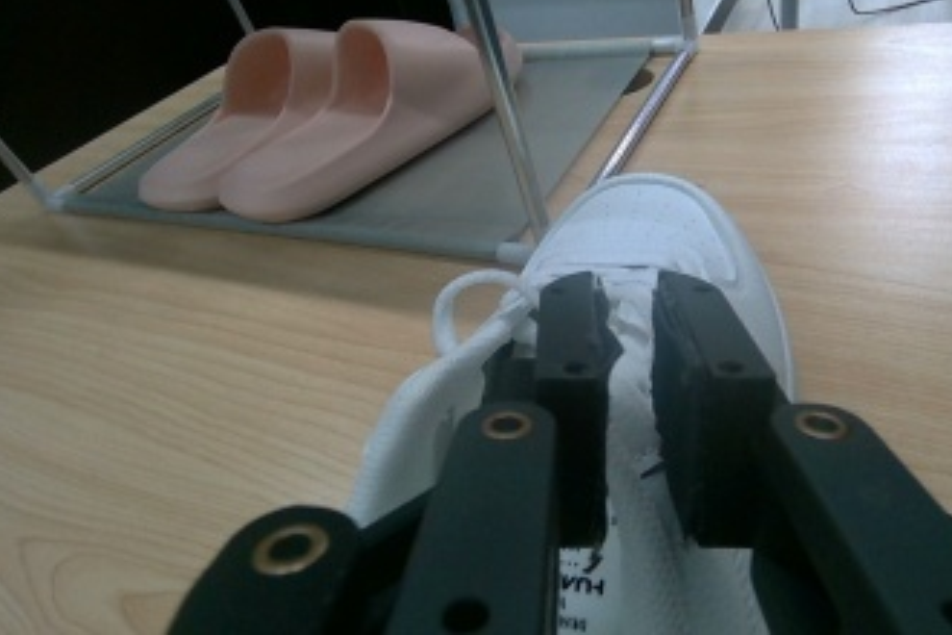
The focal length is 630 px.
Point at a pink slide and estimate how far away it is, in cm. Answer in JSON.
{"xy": [278, 67], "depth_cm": 50.8}
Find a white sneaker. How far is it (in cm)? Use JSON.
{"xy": [656, 598], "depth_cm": 9.3}
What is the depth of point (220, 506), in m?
0.25
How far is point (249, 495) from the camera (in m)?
0.25
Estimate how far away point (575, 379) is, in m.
0.08
